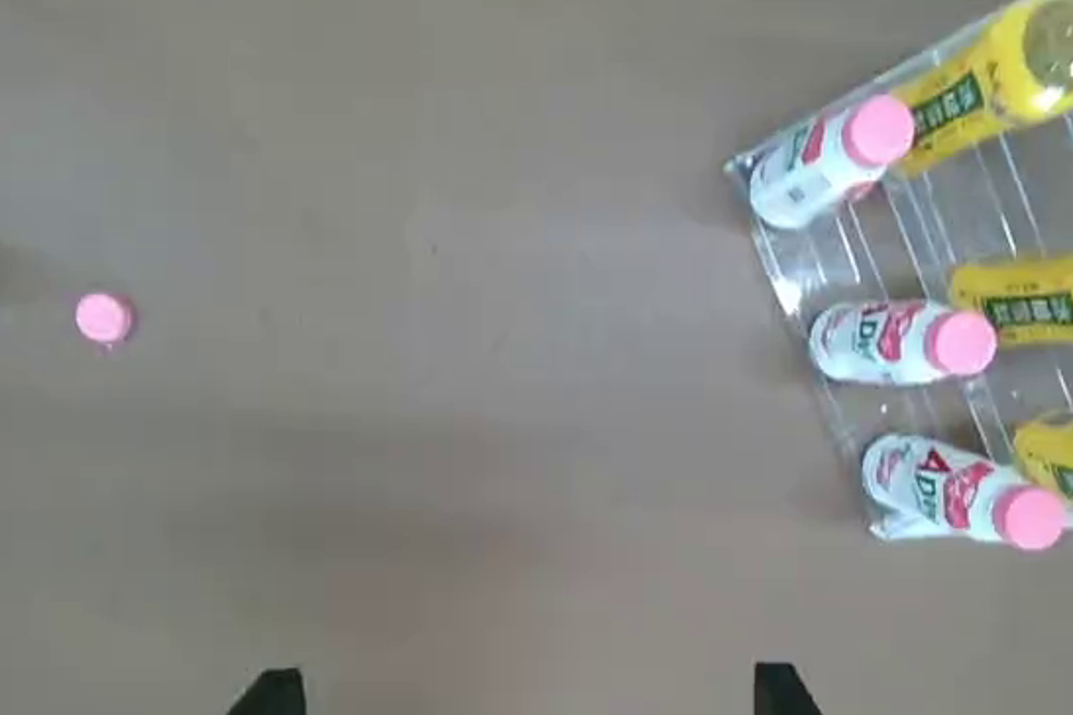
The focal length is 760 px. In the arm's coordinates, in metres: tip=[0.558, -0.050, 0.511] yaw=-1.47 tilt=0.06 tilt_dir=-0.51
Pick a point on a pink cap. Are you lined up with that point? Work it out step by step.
Pink cap: pixel (879, 130)
Where the gripper would land: (551, 427)
Offset right in the image ≈ 0.196 m
Offset up in the image ≈ 0.195 m
Image right, in the arm's axes = (cos(yaw), sin(yaw)) = (cos(-1.47), sin(-1.47)) = (0.101, -0.995)
Image up, in the arm's axes = (-sin(yaw), cos(yaw)) = (0.995, 0.101)
Move = offset right * image right + offset up * image up = 0.196 * (0.101, -0.995) + 0.195 * (0.995, 0.101) = (0.214, -0.175) m
Target = tip + move = (0.558, -0.050) + (0.214, -0.175) = (0.772, -0.225) m
Length of the move = sqrt(0.214^2 + (-0.175)^2) = 0.276 m
Lined up (within 0.02 m)? 0.276 >= 0.02, so no
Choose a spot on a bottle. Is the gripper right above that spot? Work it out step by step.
Bottle: pixel (914, 340)
Where the gripper would land: (551, 427)
Offset right in the image ≈ 0.233 m
Offset up in the image ≈ 0.071 m
Image right, in the arm's axes = (cos(yaw), sin(yaw)) = (cos(-1.47), sin(-1.47)) = (0.101, -0.995)
Image up, in the arm's axes = (-sin(yaw), cos(yaw)) = (0.995, 0.101)
Move = offset right * image right + offset up * image up = 0.233 * (0.101, -0.995) + 0.071 * (0.995, 0.101) = (0.094, -0.225) m
Target = tip + move = (0.558, -0.050) + (0.094, -0.225) = (0.652, -0.275) m
Length of the move = sqrt(0.094^2 + (-0.225)^2) = 0.244 m
Lined up (within 0.02 m)? 0.244 >= 0.02, so no
